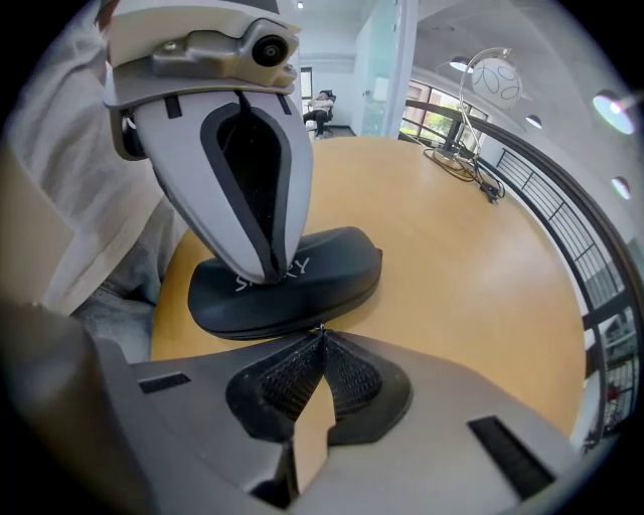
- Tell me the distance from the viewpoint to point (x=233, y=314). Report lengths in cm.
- 8.0 cm.
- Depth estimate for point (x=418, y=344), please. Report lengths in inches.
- 4.4 in.
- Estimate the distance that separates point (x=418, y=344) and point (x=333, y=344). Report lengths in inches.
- 3.6 in.
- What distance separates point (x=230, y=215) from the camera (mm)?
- 69 mm.
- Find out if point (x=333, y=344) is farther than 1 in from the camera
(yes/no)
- Yes.
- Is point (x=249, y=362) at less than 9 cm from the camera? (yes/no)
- Yes.
